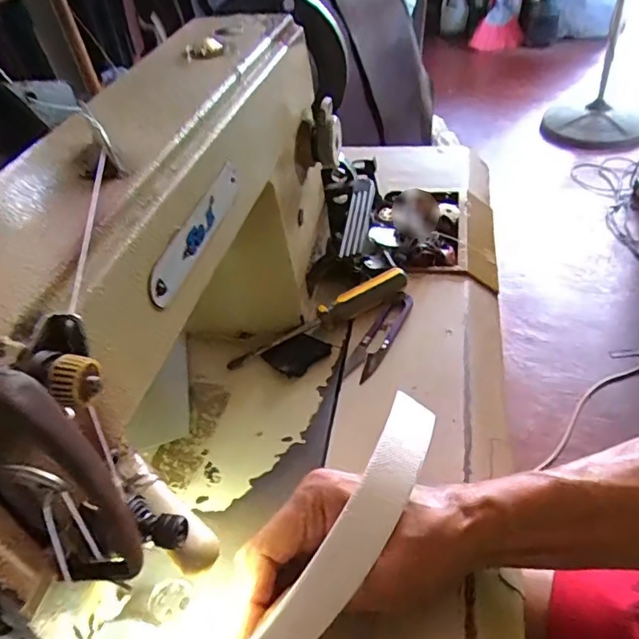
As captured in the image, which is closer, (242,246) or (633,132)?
(242,246)

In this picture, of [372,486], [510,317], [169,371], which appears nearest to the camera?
[372,486]

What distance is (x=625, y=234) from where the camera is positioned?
6.034ft

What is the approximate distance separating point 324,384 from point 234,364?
77 millimetres

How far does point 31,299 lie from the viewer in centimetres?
17.1

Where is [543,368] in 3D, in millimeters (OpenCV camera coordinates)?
(584, 129, 1409)

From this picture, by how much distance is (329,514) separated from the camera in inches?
10.19

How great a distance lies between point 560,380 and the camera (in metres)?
1.386

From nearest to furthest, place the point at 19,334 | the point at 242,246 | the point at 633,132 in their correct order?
1. the point at 19,334
2. the point at 242,246
3. the point at 633,132

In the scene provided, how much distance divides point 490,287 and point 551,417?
93.3cm

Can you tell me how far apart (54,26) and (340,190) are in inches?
15.29

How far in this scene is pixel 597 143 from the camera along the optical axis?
228.4cm

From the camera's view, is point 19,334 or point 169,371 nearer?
point 19,334

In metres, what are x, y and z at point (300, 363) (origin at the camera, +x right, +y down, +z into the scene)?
(-0.015, 0.035, 0.427)

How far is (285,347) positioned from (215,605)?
0.198 metres

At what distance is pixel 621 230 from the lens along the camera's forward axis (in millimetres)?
1845

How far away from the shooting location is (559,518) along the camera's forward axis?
0.914 feet

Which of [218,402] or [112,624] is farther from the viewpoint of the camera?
[218,402]

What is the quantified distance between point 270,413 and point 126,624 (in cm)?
16.0

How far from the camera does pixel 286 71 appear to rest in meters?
0.401

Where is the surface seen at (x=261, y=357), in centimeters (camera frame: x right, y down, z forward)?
(-4.8, 3.1, 44.4)

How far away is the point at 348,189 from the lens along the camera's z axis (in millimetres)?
525
